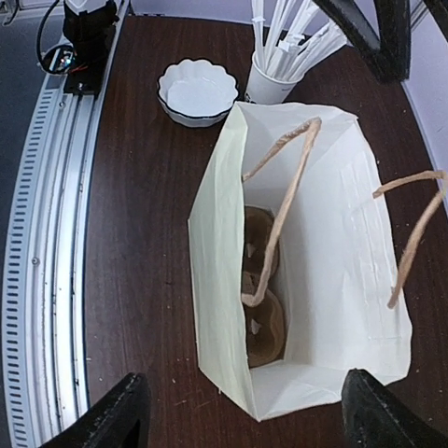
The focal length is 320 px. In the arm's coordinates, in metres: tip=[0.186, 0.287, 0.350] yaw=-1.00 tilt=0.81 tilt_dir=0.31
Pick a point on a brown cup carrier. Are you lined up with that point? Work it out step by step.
Brown cup carrier: pixel (265, 347)
Where the gripper would land if lowered vertically: (181, 348)
Gap right in the picture ≈ 0.110 m
Gap up in the picture ≈ 0.002 m
Picture right, in the arm's axes = (cos(yaw), sin(yaw)) = (cos(-1.00), sin(-1.00)) = (0.540, -0.841)
Picture up, in the arm's axes = (-sin(yaw), cos(yaw)) = (0.841, 0.540)
Move = gap right · picture right + gap up · picture up = 0.110 · (0.540, -0.841) + 0.002 · (0.841, 0.540) = (0.061, -0.091) m
New position = tip + move = (0.186, 0.287) + (0.061, -0.091) = (0.247, 0.196) m
Distance to move = √(0.061² + (-0.091)²) = 0.110 m
Lined up (within 0.02 m)? 0.110 ≥ 0.02, so no
